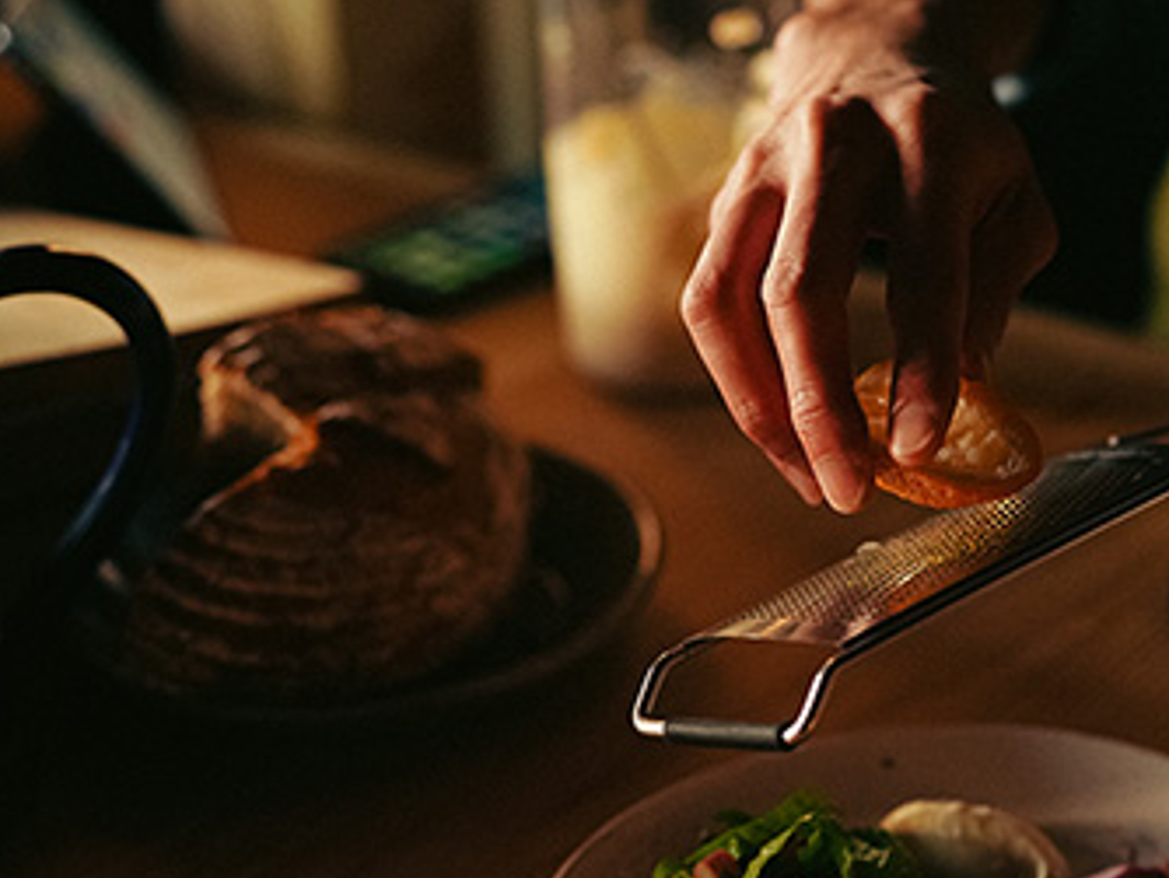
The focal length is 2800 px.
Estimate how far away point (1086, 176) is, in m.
1.843
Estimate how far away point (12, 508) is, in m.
1.090
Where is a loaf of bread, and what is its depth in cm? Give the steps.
Location: (334, 515)
Opposite edges: (201, 694), (460, 348)
Span in pixels = √((460 − 201)² + (694 − 348)²) = 432 px
True span ≈ 15.2 cm
Distance from the camera = focal length × true span / span in pixels = 2800 × 15.2 / 432 = 98.5 cm
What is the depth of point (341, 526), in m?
0.972
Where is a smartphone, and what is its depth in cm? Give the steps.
Location: (456, 246)
Opposite edges: (327, 260), (547, 222)
Span in pixels = √((547 − 327)² + (260 − 222)²) = 223 px
True span ≈ 11.3 cm
Distance from the camera = focal length × true span / span in pixels = 2800 × 11.3 / 223 = 141.9 cm
